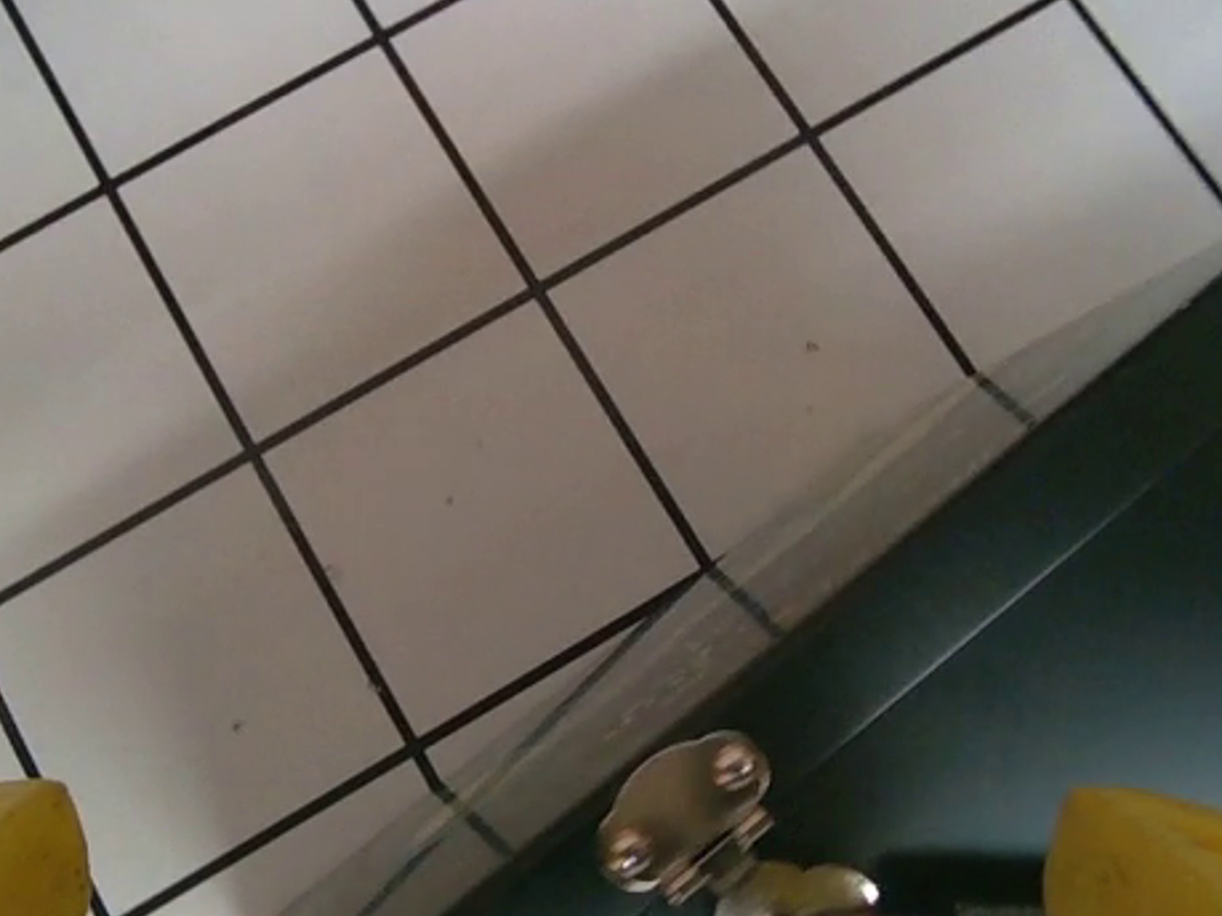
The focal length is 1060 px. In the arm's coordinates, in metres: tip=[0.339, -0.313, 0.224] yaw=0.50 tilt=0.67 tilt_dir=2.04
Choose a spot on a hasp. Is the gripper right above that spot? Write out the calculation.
Hasp: pixel (688, 808)
Where the gripper would land: (557, 791)
Gap right in the image ~ 0.015 m
Gap up in the image ~ -0.001 m
Image right, in the arm's axes = (cos(yaw), sin(yaw)) = (cos(0.50), sin(0.50)) = (0.878, 0.479)
Image up, in the arm's axes = (-sin(yaw), cos(yaw)) = (-0.479, 0.878)
Move = gap right * image right + gap up * image up = 0.015 * (0.878, 0.479) + (-0.001) * (-0.479, 0.878) = (0.014, 0.006) m
Target = tip + move = (0.339, -0.313) + (0.014, 0.006) = (0.353, -0.307) m
Distance to move = sqrt(0.014**2 + 0.006**2) = 0.015 m
Lined up (within 0.02 m)? 0.015 < 0.02, so yes
